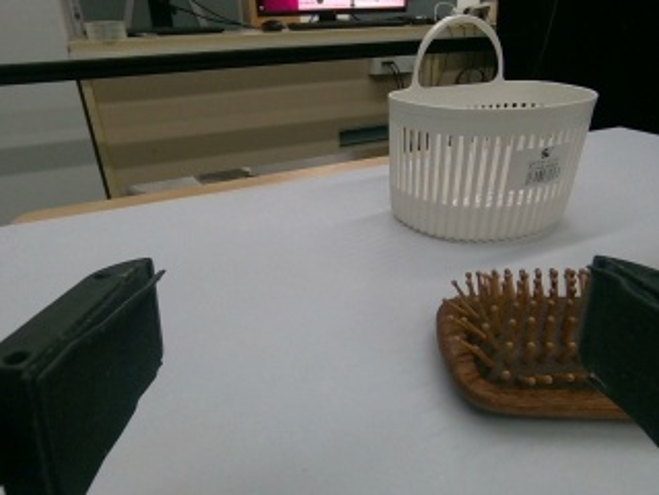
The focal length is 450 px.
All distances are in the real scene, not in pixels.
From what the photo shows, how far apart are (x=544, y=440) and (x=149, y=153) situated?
1.420m

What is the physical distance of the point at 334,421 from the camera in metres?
0.195

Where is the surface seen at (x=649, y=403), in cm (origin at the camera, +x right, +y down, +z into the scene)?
(5.4, 2.6, 7.7)

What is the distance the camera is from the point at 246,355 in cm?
23.6

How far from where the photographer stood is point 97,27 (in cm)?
120.4

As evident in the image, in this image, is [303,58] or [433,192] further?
[303,58]

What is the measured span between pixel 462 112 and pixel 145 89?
1.243 meters

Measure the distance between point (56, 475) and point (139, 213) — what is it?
1.263 feet

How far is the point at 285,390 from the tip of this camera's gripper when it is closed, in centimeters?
11.9

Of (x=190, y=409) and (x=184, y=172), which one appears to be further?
(x=184, y=172)

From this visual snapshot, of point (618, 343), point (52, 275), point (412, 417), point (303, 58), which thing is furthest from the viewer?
point (303, 58)

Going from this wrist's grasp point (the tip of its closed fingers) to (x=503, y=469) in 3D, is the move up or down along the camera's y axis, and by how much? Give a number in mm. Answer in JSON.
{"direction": "down", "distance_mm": 78}

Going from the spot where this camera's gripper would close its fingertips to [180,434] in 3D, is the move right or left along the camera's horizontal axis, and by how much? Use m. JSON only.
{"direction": "left", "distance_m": 0.072}

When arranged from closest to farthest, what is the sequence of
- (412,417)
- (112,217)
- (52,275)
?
(412,417)
(52,275)
(112,217)

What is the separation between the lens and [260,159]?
1.546 meters

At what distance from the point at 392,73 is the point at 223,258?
4.715 ft

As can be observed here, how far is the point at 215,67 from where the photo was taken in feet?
3.506

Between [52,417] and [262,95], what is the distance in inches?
58.72

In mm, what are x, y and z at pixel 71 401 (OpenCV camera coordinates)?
(-36, 22, 62)

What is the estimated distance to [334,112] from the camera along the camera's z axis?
157.7cm

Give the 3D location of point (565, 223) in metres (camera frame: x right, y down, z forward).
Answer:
(0.196, -0.020, 0.375)

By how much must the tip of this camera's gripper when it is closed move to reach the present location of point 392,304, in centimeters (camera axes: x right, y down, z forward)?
(3.1, 2.7, 16.3)

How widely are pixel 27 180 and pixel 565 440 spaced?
145.7 centimetres

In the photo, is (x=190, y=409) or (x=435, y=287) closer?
(x=190, y=409)

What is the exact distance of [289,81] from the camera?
145.9cm

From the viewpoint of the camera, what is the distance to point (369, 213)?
1.318 ft

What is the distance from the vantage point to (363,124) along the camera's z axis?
5.396ft
